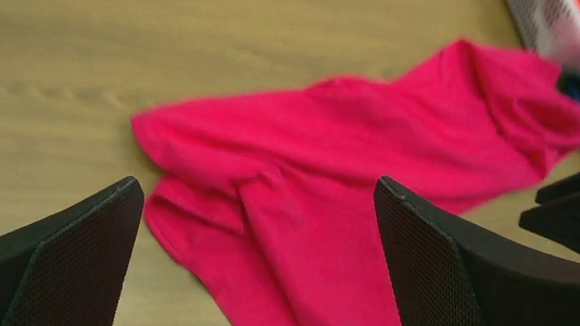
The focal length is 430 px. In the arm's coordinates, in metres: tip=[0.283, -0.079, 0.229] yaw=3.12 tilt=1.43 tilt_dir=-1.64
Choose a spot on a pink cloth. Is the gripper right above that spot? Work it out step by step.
Pink cloth: pixel (262, 207)
Going straight down, the gripper lands at: (171, 295)
Offset right in the image ≈ 0.060 m
Offset up in the image ≈ 0.065 m
Image right, in the arm's axes = (cos(yaw), sin(yaw)) = (cos(3.12), sin(3.12)) = (-1.000, 0.022)
Image up, in the arm's axes = (-sin(yaw), cos(yaw)) = (-0.022, -1.000)
Move = offset right × image right + offset up × image up = 0.060 × (-1.000, 0.022) + 0.065 × (-0.022, -1.000) = (-0.061, -0.064) m
Target = tip + move = (0.283, -0.079) + (-0.061, -0.064) = (0.222, -0.143) m
Length of the move = √((-0.061)² + (-0.064)²) = 0.088 m
Lined up (within 0.02 m)? 0.088 ≥ 0.02, so no
